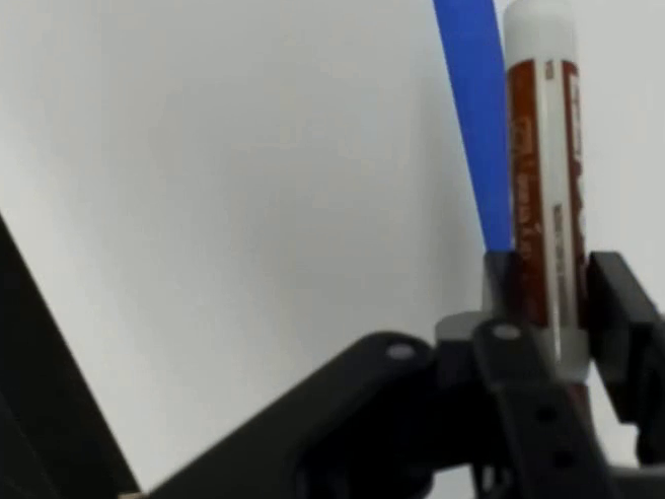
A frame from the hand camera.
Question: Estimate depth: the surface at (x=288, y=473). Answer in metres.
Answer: Depth: 0.095 m.

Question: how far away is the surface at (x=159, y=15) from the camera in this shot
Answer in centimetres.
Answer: Approximately 31.8 cm.

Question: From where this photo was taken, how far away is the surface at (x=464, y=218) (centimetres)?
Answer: It's 32.8 cm away.

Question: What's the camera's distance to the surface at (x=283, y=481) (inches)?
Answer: It's 3.7 in away.

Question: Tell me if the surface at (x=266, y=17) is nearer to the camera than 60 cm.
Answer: Yep

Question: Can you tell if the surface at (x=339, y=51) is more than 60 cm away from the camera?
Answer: Nope

